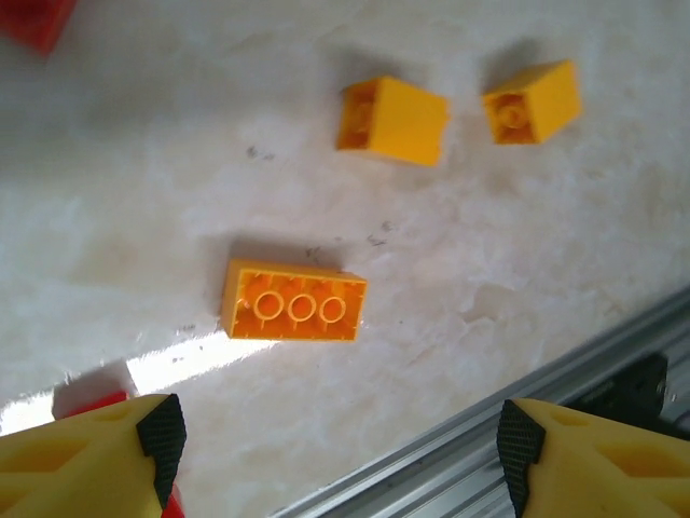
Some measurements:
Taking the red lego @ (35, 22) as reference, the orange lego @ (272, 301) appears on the right side in the photo.
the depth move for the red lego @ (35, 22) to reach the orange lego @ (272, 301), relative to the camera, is farther
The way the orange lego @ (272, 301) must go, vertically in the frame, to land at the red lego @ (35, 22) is up.
